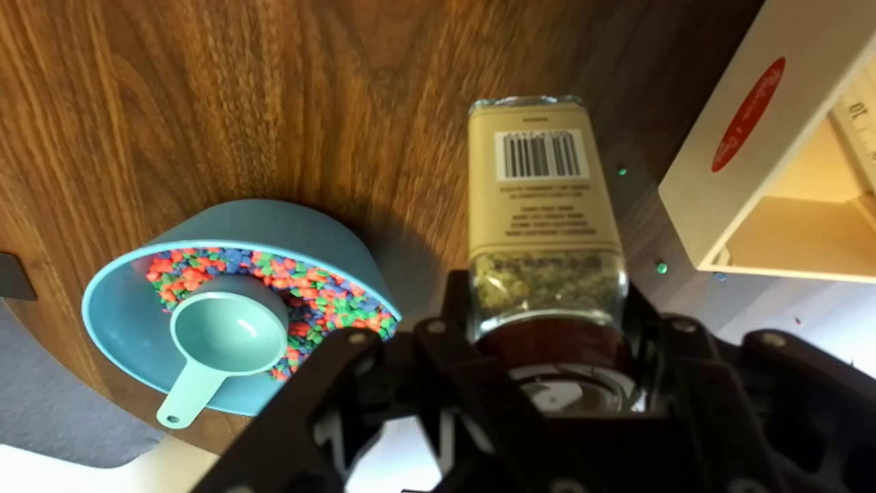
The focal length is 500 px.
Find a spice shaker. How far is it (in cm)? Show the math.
Pixel: (545, 255)
Opposite edges: (470, 260), (620, 250)
Size in the image = sqrt((620 - 470)^2 + (260 - 250)^2) = 150 px
Actual size: about 4.1 cm
Distance from the camera = focal length * actual size / size in the image = 500 * 4.1 / 150 = 13.7 cm
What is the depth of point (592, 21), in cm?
21.7
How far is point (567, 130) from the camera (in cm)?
16.5
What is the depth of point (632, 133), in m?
0.260
